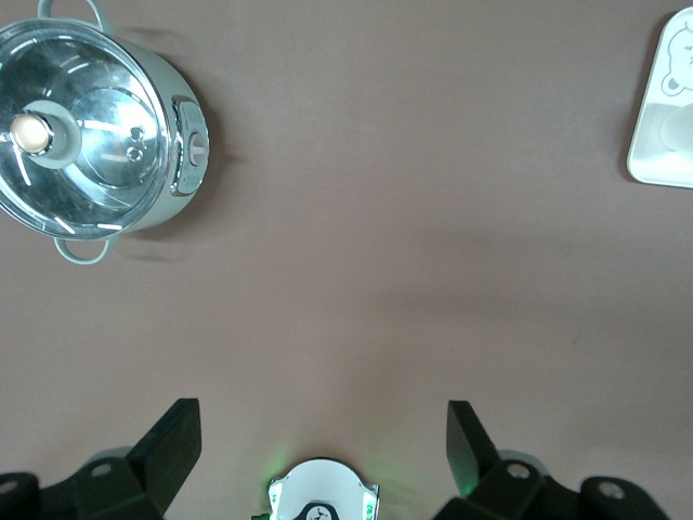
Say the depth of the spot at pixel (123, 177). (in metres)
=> 0.569 m or so.
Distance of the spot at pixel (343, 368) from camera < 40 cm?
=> no
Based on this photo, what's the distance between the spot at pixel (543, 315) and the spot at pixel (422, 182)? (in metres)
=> 0.280 m or so.
